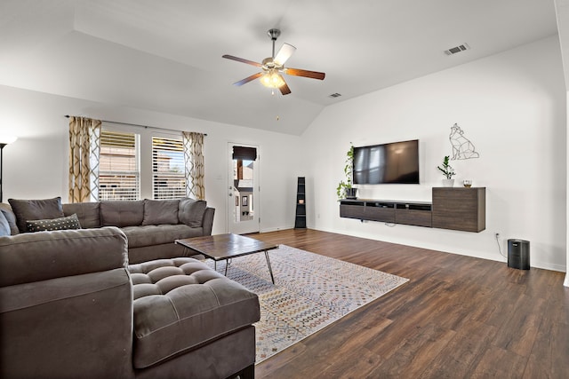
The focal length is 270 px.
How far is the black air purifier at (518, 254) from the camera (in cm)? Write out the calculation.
Edges: (518, 239), (518, 269)
True size ≈ 39.8 cm
Size in the image = 269 - 239 = 30 px
Distance = focal length × true size / size in the image = 270 × 39.8 / 30 = 358.2 cm
